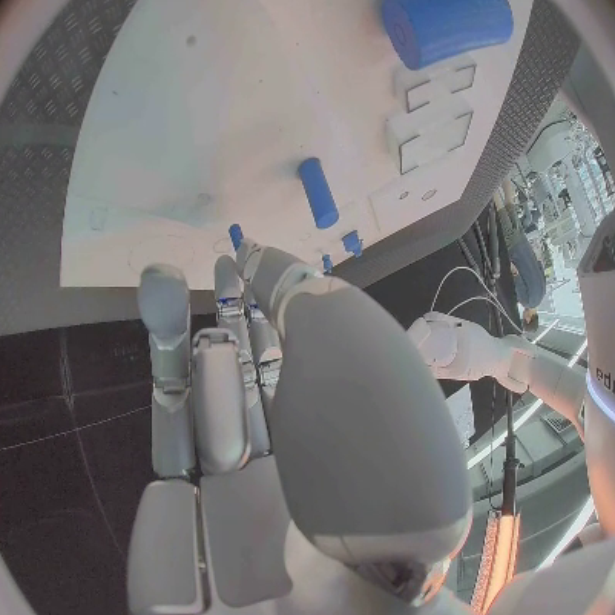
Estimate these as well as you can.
camera range to the surface at column 490, row 362:
34.6 centimeters
sensor-to-surface at column 408, row 175 distance:
18.9 centimeters
the surface at column 341, row 154–the surface at column 490, row 362 distance:
46.8 centimeters
closer one (the surface at column 341, row 154, the surface at column 408, row 178):
the surface at column 341, row 154
the surface at column 255, row 187–the surface at column 408, row 175 distance:
15.7 centimeters
the surface at column 267, row 220/the surface at column 456, row 230 closer to camera:
the surface at column 267, row 220
